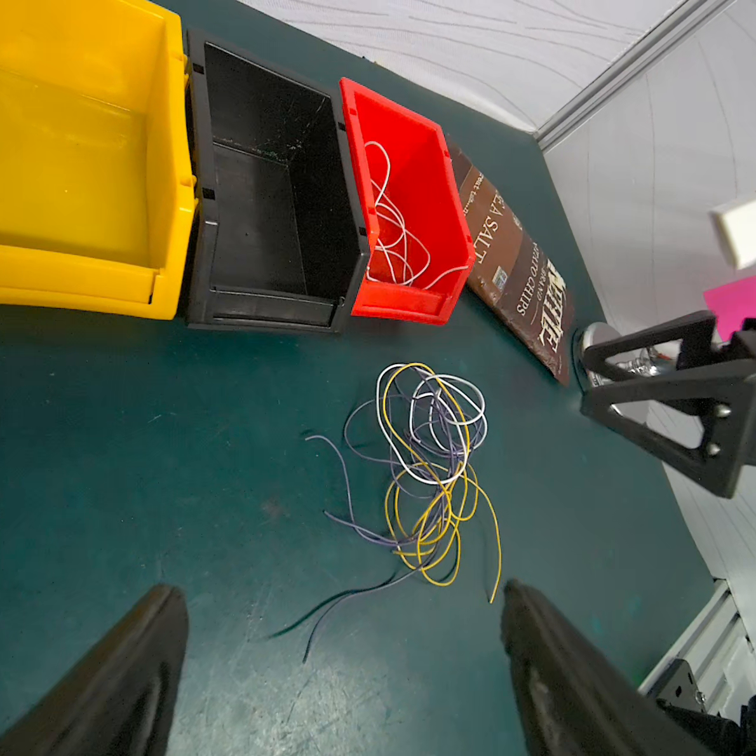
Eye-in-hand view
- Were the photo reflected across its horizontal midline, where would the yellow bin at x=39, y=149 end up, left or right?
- left
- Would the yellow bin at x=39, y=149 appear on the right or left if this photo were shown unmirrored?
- left
